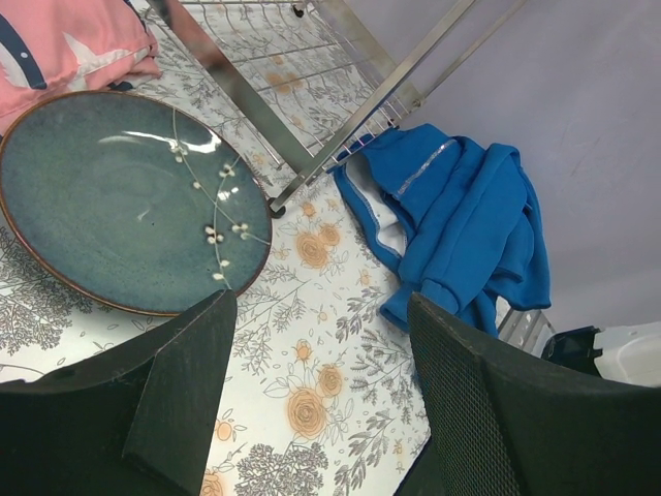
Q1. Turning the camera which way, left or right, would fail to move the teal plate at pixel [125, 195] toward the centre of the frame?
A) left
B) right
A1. B) right

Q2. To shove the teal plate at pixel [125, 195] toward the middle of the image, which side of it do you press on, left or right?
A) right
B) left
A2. B) left

